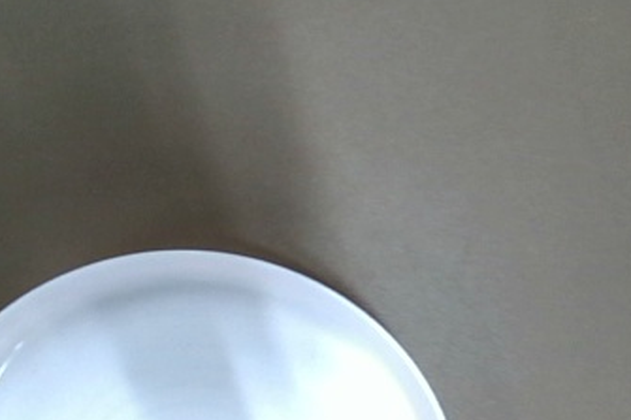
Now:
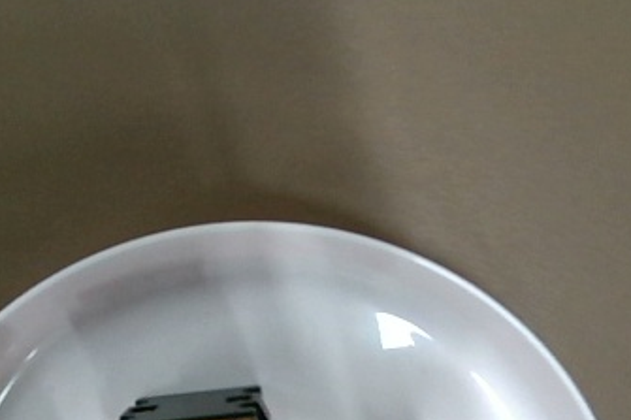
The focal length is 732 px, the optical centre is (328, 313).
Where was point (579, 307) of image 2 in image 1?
[428, 308]
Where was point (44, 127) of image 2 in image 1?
[25, 177]
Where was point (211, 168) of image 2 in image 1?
[151, 207]
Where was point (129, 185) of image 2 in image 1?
[89, 220]
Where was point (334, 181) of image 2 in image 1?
[242, 216]
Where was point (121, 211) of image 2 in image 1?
[84, 239]
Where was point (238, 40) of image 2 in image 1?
[169, 113]
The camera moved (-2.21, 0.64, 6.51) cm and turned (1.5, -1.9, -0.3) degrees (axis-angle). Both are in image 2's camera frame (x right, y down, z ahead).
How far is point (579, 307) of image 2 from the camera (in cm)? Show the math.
Same point in image 1: (428, 308)
Lens distortion: small
With the camera's turn undone = (428, 308) rotated by (-1.5, 1.9, 0.3) degrees = (453, 328)
Shift in x = 453 - 579 = -126 px
Pixels from centre = 453 - 328 = 125 px
Depth = (focal length * move right - pixels from centre * move ahead) / shift = (732 * (-2.21) - 125 * 6.51) / (-126) = (-1617.72 - 813.75) / (-126) = -2431.47 / (-126) = 19.3 cm
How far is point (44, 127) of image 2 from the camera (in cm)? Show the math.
Same point in image 1: (25, 177)
Lens distortion: small
With the camera's turn undone = (25, 177) rotated by (-1.5, 1.9, 0.3) degrees = (55, 197)
Shift in y = 197 - 127 = 70 px
Pixels from centre = 197 - 313 = -116 px
Depth = (focal length * move down - pixels from centre * move ahead) / shift = (732 * 0.64 - (-116) * 6.51) / 70 = (468.48 - (-755.16)) / 70 = 1223.64 / 70 = 17.5 cm
